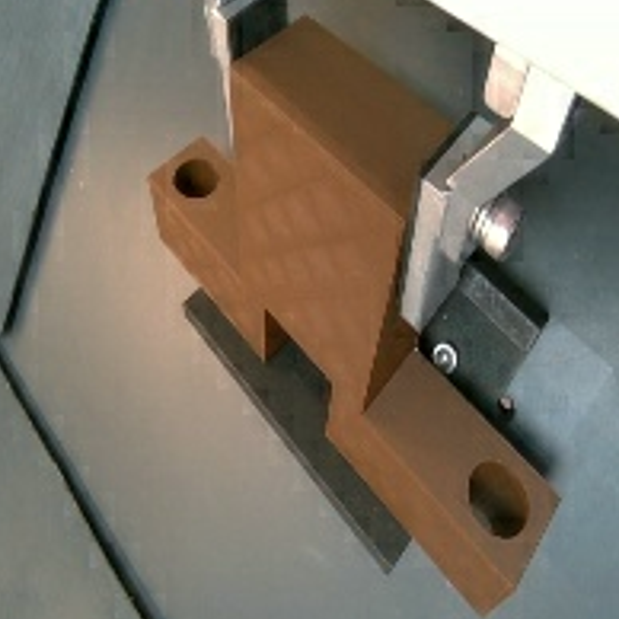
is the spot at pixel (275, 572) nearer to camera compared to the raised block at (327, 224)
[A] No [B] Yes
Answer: A
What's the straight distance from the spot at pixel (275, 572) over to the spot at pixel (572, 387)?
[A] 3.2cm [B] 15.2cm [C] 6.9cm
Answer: B
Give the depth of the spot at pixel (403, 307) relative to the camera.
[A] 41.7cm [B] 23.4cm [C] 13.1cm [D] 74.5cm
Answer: C
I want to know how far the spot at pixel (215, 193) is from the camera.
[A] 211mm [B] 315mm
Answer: A
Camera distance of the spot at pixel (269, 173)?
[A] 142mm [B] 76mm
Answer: A
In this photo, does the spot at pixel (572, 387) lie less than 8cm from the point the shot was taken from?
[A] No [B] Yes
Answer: A
